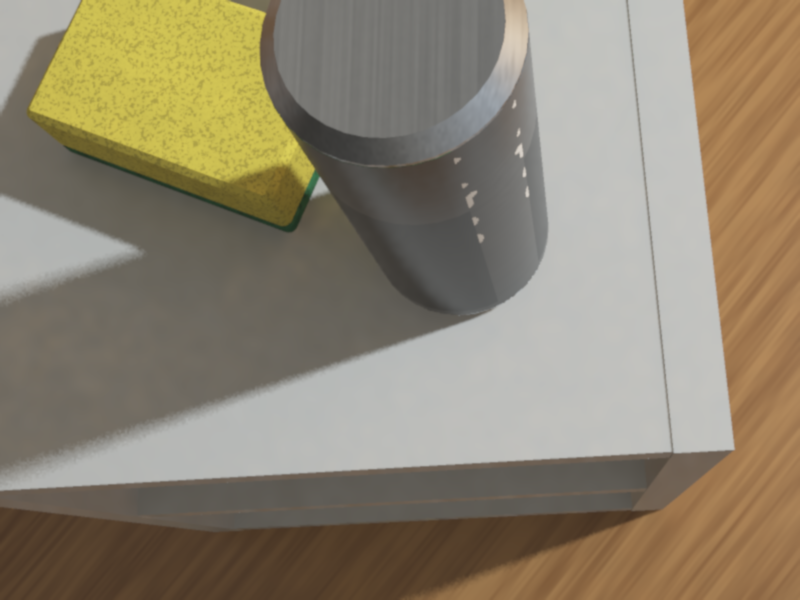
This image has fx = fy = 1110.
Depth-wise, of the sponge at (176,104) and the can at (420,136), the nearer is the can.
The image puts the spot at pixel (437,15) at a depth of 8.3 in.
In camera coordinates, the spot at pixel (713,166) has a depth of 25.1 in.
